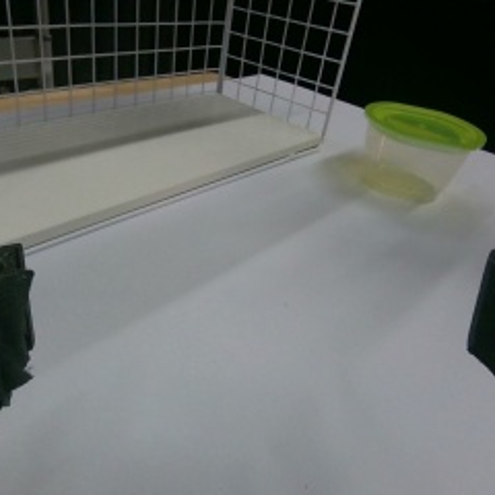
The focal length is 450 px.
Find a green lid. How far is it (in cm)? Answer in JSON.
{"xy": [421, 126], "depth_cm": 39.6}
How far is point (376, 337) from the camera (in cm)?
24.9
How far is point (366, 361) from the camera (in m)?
0.232
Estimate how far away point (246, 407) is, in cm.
19.9
